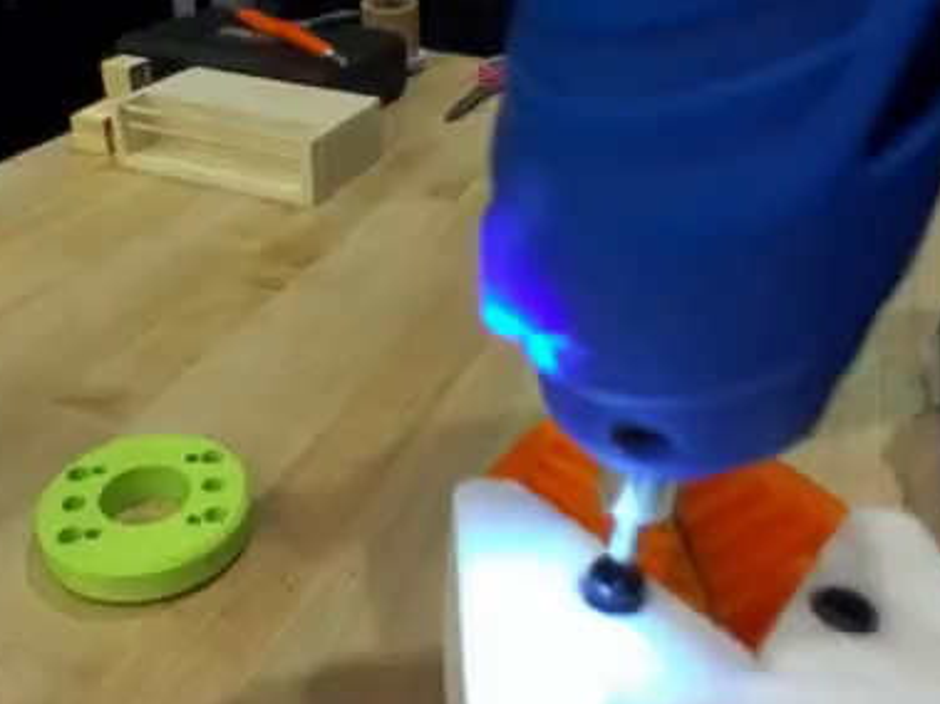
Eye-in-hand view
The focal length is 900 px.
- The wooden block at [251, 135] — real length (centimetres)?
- approximately 21.6 cm
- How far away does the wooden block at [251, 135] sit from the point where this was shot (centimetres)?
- approximately 69.1 cm
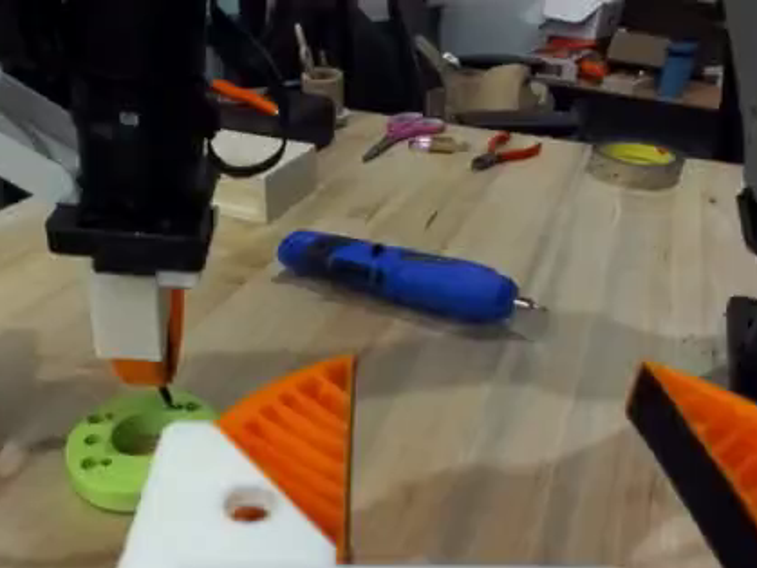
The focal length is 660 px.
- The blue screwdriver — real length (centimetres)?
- approximately 22.4 cm
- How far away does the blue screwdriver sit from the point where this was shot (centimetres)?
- approximately 50.6 cm
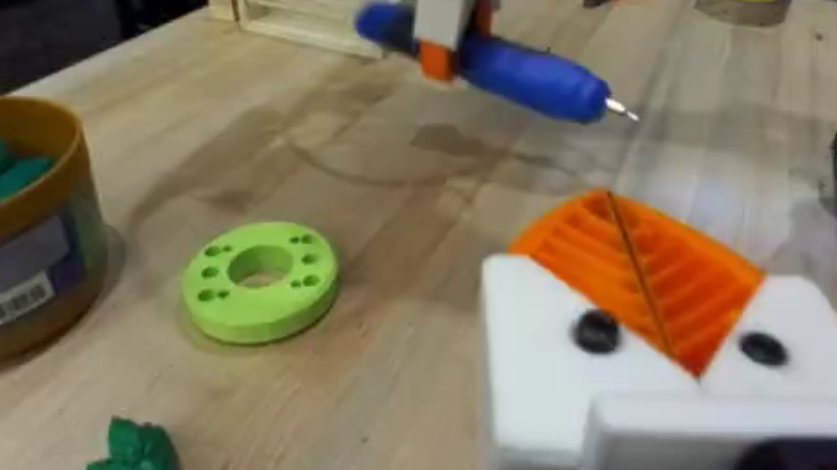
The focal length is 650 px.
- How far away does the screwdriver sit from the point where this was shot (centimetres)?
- approximately 40.1 cm
